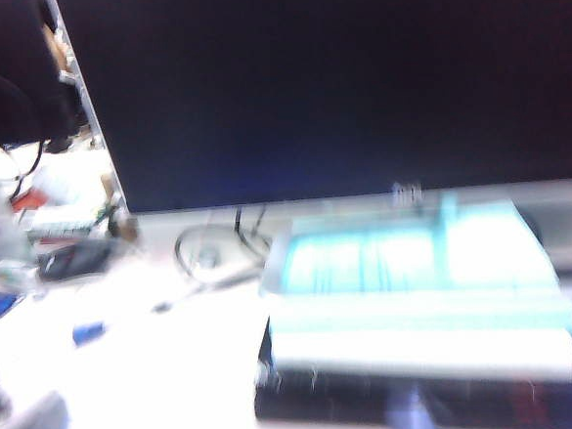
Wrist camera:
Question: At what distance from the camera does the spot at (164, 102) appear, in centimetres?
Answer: About 37.0 centimetres

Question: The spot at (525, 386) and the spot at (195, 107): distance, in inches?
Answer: About 13.9 inches

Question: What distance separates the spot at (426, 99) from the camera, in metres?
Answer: About 0.348 metres

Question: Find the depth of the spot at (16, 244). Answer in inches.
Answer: About 28.2 inches

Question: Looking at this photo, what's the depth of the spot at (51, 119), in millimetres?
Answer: About 726 millimetres

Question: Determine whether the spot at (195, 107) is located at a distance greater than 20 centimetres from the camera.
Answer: Yes

